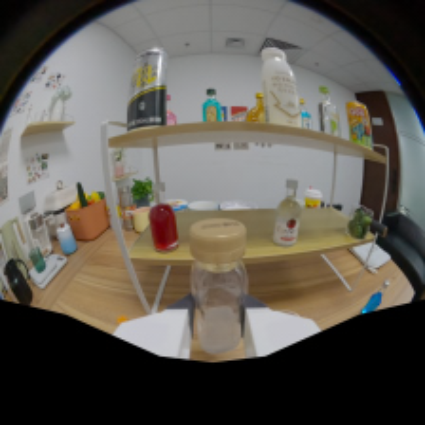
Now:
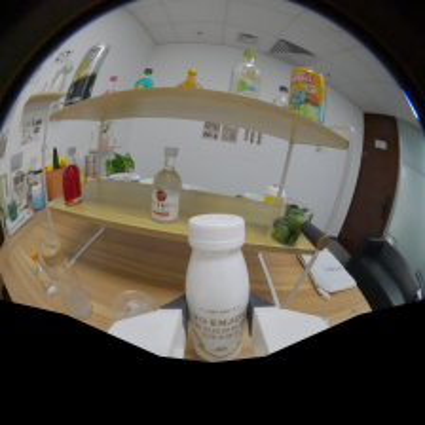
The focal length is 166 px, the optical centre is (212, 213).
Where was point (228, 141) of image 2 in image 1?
[240, 149]
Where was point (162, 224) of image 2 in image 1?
[289, 248]
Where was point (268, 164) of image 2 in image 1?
[282, 164]
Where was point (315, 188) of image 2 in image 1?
[329, 178]
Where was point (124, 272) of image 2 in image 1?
hidden
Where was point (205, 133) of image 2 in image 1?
[218, 145]
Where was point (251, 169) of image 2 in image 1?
[267, 172]
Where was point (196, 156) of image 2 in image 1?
[212, 169]
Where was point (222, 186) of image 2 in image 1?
[243, 194]
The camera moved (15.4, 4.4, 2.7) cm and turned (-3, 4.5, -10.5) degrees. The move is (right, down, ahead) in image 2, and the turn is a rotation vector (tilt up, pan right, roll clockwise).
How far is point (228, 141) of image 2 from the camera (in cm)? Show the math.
In image 1: (240, 149)
Lens distortion: too large to triangulate
Depth ≈ 184.4 cm
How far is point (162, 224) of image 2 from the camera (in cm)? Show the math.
In image 1: (289, 248)
Lens distortion: too large to triangulate
Depth ≈ 21.2 cm
